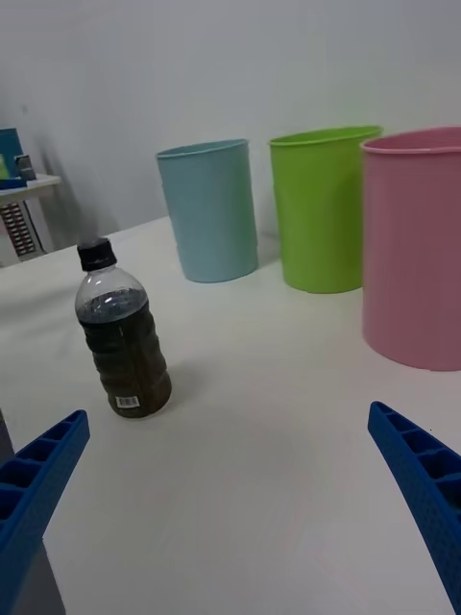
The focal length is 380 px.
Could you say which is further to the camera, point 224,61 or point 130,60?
point 130,60

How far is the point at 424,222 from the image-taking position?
0.336 meters

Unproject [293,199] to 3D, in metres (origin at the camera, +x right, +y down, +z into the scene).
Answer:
(0.096, -0.159, 0.542)

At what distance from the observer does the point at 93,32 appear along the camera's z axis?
113.5cm

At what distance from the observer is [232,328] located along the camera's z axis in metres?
0.534

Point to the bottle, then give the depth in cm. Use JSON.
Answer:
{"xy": [123, 343], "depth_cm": 35.0}

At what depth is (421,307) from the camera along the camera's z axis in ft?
1.231

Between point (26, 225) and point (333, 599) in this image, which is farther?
point (26, 225)

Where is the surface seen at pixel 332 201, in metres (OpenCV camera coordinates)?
(0.146, -0.150, 0.518)

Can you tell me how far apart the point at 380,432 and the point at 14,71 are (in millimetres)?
2485

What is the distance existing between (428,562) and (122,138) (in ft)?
4.451

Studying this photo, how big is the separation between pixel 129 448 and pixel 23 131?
8.370 ft

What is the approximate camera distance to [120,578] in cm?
25.6

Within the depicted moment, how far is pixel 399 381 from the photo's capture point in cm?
39.1

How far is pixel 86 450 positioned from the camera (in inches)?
14.39

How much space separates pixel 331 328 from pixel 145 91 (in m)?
0.906

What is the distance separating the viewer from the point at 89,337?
1.154ft

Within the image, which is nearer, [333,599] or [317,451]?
[333,599]
